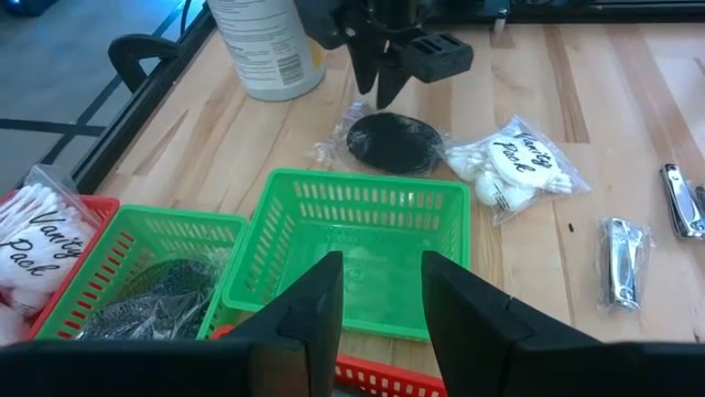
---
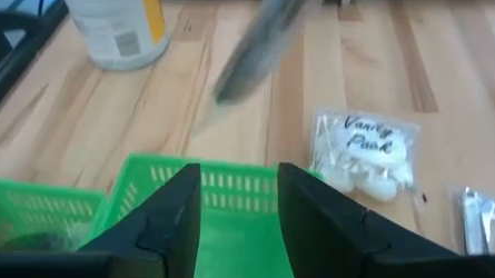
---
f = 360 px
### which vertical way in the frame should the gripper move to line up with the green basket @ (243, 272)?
down

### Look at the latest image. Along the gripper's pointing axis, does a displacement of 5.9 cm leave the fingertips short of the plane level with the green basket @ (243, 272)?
yes

